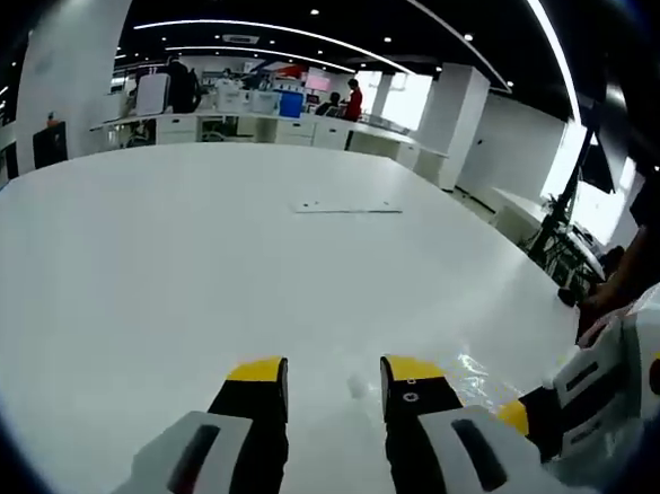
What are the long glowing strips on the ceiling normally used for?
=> Lighting the room
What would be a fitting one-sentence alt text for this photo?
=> A robot gripper with yellow-tipped fingers hovers over a white table in a bright office.
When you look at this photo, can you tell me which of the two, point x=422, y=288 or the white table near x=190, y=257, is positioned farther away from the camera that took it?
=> Point x=422, y=288
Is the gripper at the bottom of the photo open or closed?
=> Open
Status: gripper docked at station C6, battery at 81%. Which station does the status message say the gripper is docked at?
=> Station C6
